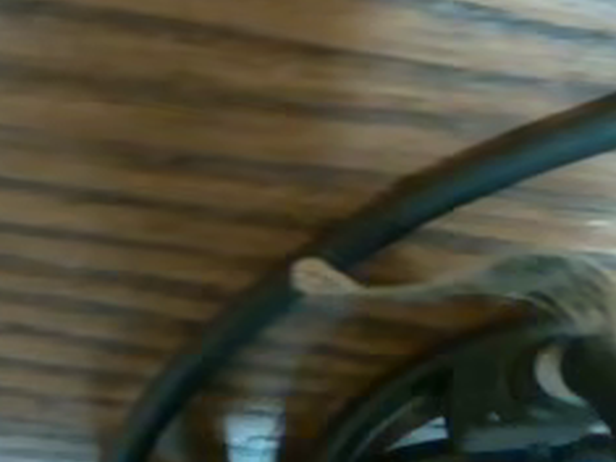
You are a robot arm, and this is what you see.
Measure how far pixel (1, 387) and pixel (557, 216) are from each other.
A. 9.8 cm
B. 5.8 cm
B
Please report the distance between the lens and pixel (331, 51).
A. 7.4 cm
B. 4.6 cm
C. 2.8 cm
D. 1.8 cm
A
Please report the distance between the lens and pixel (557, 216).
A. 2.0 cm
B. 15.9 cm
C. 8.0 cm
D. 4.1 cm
C
